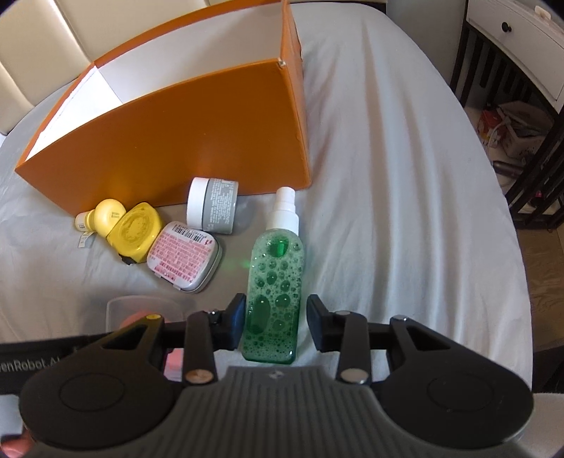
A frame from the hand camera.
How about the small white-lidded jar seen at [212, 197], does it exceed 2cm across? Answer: yes
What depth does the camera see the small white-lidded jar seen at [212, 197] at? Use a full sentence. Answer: The distance from the camera to the small white-lidded jar seen at [212, 197] is 18.1cm.
